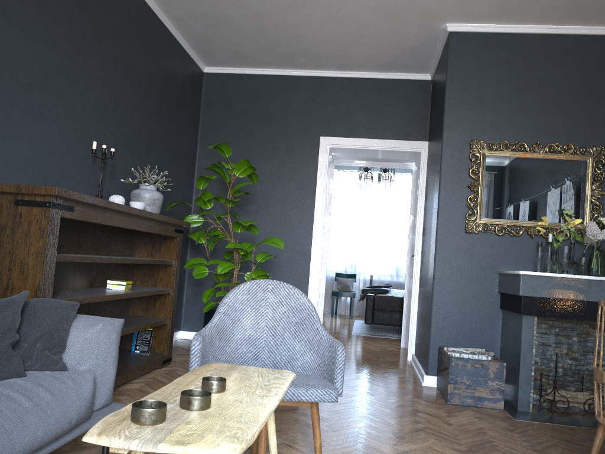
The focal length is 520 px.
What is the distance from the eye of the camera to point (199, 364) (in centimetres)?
212

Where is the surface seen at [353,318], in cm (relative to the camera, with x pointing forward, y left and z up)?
(952, -93, -151)

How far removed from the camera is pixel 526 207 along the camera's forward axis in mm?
4230

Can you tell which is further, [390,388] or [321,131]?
[321,131]

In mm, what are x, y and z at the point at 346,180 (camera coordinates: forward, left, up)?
(10166, -854, 1074)

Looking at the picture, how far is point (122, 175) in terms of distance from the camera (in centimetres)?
412

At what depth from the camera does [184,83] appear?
17.4 ft

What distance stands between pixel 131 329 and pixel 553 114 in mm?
3670

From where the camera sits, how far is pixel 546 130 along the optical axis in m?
4.27

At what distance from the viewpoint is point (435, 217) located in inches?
174

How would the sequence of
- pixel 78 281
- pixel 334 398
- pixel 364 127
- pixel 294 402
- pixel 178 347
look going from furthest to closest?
pixel 364 127
pixel 178 347
pixel 78 281
pixel 294 402
pixel 334 398

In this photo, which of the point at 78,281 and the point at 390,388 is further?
the point at 390,388

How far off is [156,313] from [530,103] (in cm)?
352

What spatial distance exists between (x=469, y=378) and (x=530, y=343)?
19.4 inches

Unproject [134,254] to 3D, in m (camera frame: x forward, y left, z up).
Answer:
(4.33, 1.39, -0.16)

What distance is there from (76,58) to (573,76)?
3.78 m

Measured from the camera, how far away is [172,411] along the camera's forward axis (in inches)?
46.0

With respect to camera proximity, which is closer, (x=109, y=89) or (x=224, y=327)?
(x=224, y=327)

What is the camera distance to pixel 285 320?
2455mm

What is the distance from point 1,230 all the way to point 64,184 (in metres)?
0.86

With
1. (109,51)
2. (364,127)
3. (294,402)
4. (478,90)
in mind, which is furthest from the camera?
(364,127)

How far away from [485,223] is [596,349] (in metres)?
2.18

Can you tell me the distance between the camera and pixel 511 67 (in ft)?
14.2
